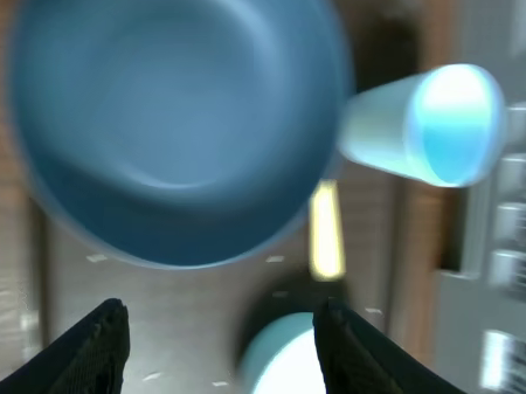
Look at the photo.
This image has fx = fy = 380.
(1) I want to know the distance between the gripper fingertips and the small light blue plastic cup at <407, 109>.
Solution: About 19.1 cm straight-line.
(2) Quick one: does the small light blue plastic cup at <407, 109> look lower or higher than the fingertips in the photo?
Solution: In the photo, the small light blue plastic cup at <407, 109> appears higher than the fingertips.
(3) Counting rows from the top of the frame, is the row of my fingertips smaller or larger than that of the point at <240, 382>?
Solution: The row number is smaller for the fingertips.
